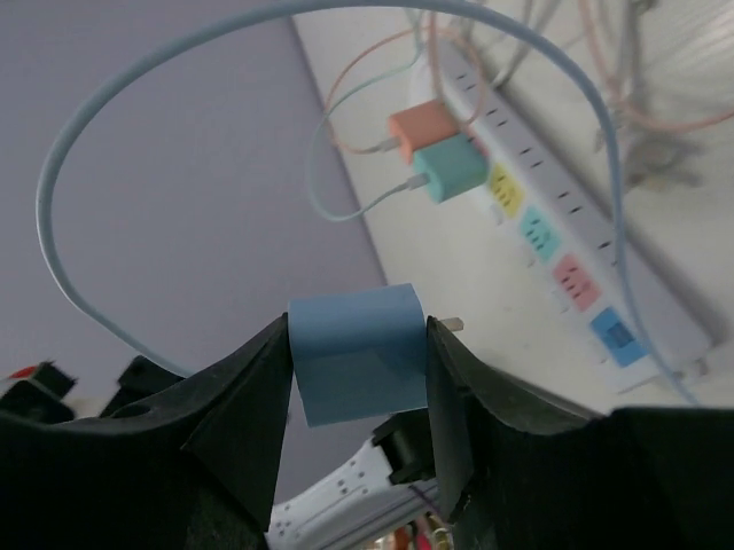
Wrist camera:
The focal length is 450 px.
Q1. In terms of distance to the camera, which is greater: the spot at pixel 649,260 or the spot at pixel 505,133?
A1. the spot at pixel 505,133

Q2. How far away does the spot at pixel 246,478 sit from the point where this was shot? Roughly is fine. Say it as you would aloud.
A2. nine centimetres

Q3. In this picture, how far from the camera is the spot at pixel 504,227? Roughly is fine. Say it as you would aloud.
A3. thirty-five centimetres

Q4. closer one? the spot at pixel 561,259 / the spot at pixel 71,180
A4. the spot at pixel 561,259

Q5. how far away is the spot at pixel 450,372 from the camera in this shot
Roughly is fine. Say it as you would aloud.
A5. ten centimetres

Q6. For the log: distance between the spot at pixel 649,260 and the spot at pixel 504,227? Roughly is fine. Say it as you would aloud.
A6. eleven centimetres

